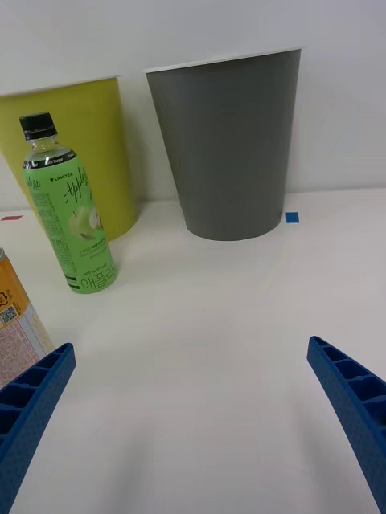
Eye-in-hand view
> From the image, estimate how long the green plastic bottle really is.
Based on the photo, the length of the green plastic bottle is estimated at 20.6 cm.
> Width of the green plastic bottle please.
In reality, the green plastic bottle is 6.2 cm wide.
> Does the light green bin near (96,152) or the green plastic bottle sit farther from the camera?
Between the light green bin near (96,152) and the green plastic bottle, the greater distance from the camera belongs to the light green bin.
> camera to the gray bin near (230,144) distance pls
The camera sees the gray bin near (230,144) at a depth of 38.0 cm.
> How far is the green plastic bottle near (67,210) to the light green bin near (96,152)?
The estimated distance from the light green bin near (96,152) to the green plastic bottle is 13.8 cm.
